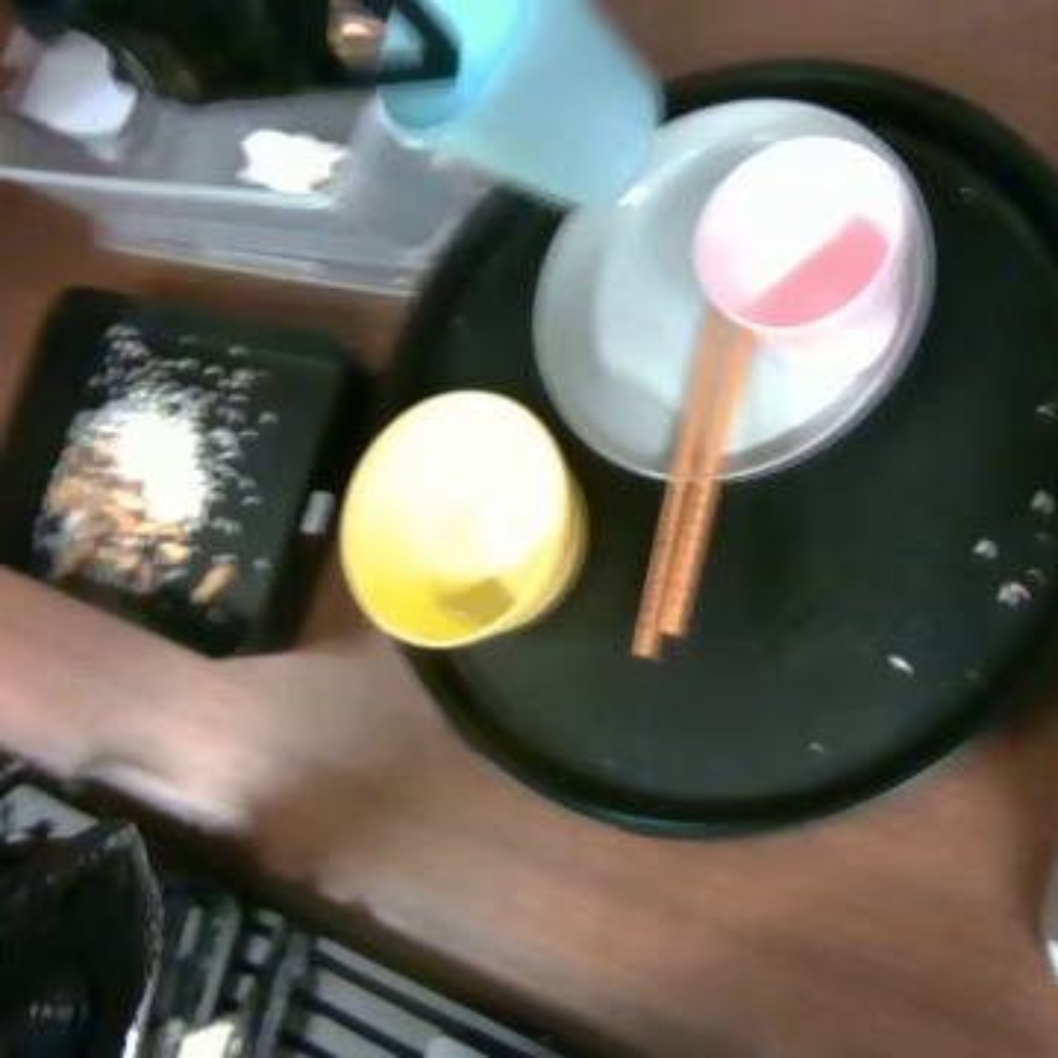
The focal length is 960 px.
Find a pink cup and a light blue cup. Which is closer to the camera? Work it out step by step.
Pink cup: at (809, 216), depth: about 38.7 cm
Light blue cup: at (542, 116), depth: about 33.0 cm
Compare the depths: 33.0 < 38.7
Closer: light blue cup
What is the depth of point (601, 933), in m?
0.421
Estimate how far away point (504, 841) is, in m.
0.451
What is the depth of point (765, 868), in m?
0.398
